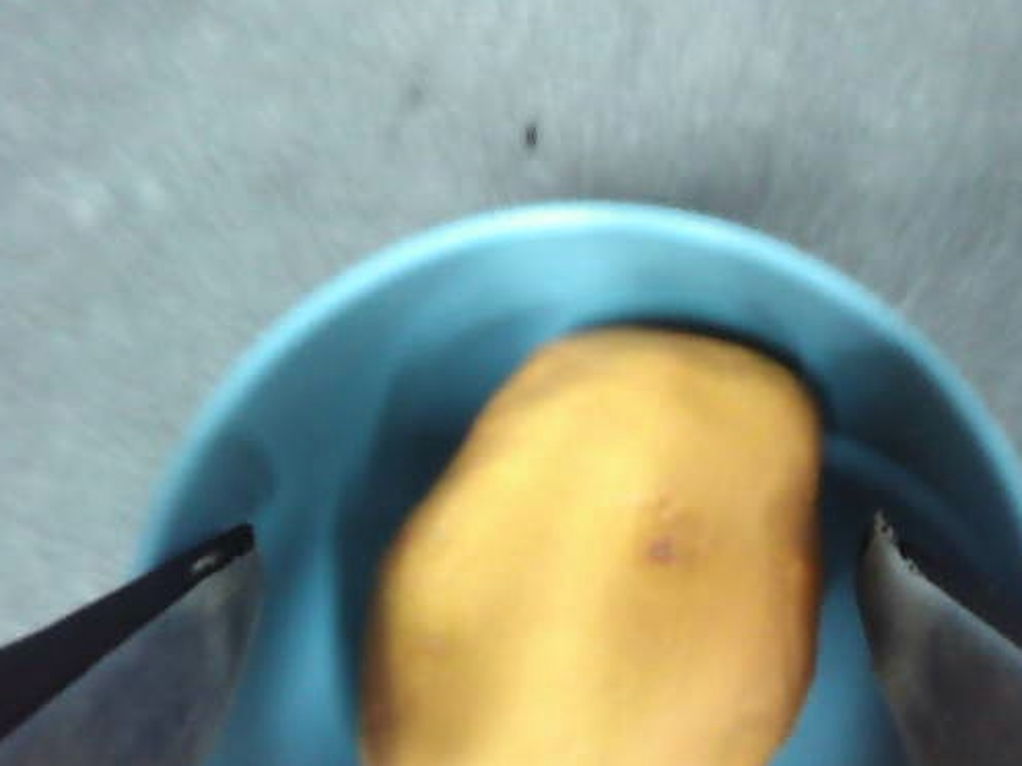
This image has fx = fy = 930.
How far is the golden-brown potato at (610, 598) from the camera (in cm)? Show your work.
Actual span ≈ 6.1 cm
Opposite edges: (376, 598), (819, 598)
Span in the image = 819 - 376 = 443 px
Depth = focal length × actual span / span in the image = 930 × 6.1 / 443 = 12.8 cm
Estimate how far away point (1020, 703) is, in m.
0.097
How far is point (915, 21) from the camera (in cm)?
18.3
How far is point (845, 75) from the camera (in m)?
0.182
